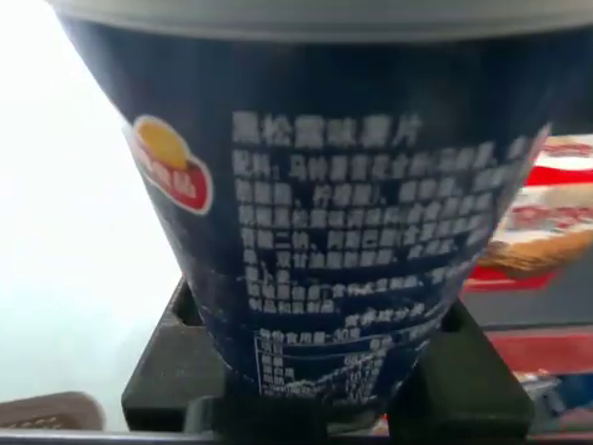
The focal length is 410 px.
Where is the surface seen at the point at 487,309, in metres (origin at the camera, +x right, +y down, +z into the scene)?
(0.168, 0.077, 0.375)

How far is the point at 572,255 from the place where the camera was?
35.2 centimetres

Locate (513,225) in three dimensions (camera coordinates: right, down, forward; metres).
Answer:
(0.153, 0.002, 0.301)

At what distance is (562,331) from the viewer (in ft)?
1.22

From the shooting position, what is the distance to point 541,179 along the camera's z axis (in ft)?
0.91

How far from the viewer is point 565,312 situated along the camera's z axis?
38.3cm

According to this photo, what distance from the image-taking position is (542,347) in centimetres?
36.9

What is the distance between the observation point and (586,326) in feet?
1.24

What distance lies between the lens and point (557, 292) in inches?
15.65

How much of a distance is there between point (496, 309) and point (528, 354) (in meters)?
0.04

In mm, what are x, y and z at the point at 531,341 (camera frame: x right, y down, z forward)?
(201, 102, 365)

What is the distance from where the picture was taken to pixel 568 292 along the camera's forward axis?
39.9 centimetres

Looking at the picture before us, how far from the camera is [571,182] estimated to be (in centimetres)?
28.0
